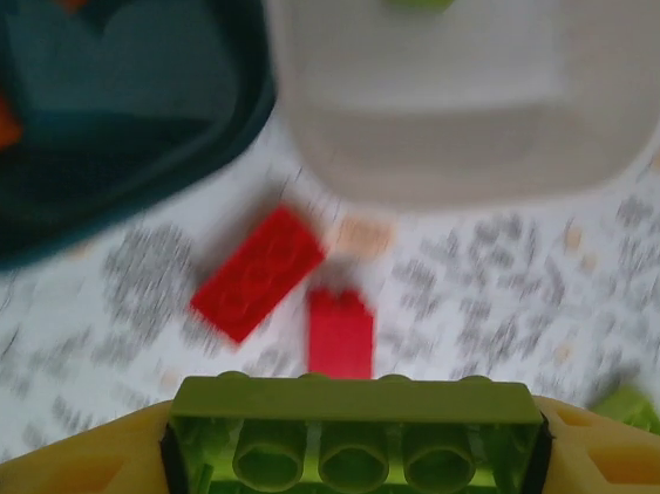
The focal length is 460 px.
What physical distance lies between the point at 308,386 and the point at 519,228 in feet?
0.669

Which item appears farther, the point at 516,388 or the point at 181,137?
the point at 181,137

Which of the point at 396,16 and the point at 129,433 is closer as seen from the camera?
the point at 129,433

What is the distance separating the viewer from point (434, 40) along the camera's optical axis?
22.7 centimetres

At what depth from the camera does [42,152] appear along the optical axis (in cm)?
21.3

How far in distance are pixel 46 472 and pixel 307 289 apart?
176mm

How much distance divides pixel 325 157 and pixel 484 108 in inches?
3.46

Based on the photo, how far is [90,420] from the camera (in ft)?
0.764

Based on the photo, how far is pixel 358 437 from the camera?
0.078 metres

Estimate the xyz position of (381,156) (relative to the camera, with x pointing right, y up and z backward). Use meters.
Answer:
(0.026, 0.045, -0.230)

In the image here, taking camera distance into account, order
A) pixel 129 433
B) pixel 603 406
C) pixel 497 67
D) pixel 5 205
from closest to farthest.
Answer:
pixel 129 433 → pixel 5 205 → pixel 497 67 → pixel 603 406

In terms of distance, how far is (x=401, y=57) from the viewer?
22.6cm

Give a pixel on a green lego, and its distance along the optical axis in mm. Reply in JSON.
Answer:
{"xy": [358, 445], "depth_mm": 77}

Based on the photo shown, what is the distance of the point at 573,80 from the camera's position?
8.77 inches

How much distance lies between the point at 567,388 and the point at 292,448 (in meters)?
0.244

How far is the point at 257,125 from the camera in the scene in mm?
162

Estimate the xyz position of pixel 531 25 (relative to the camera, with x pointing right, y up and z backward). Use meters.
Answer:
(0.104, 0.114, -0.232)

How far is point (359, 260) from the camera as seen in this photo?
240 millimetres
